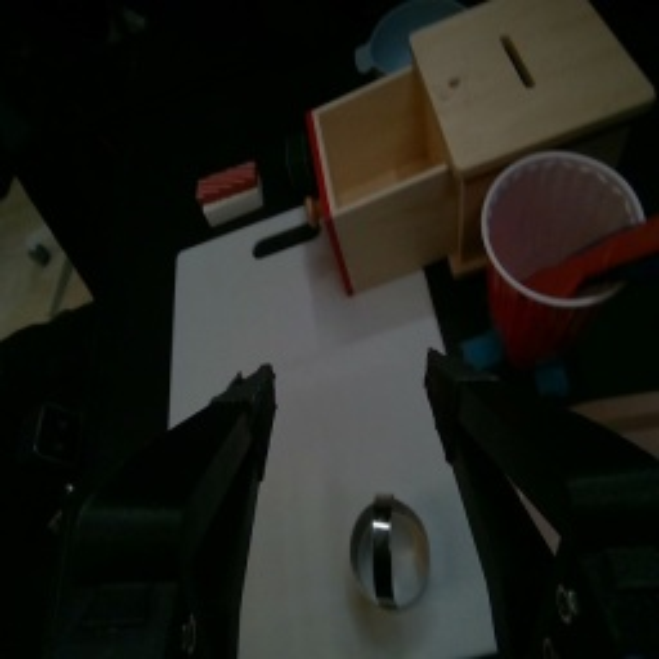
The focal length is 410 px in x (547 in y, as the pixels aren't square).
> How far from the camera would you say the drawer near (387, 160) is? Reply in plain English.
The drawer near (387, 160) sits about 17.9 inches away.
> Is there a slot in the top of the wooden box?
Yes, there's a slot
> Tell me if the surface at (426, 284) is beyond 7 inches from the camera. True or false?
True.
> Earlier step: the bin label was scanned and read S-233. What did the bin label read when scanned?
S-233
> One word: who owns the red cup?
Unknown
> How far back from the lens is the surface at (299, 333)? Reply in plain English.
The camera is 16.6 inches from the surface at (299, 333).
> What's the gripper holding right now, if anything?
Nothing, the jaws are open
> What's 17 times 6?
17 times 6 is 102.
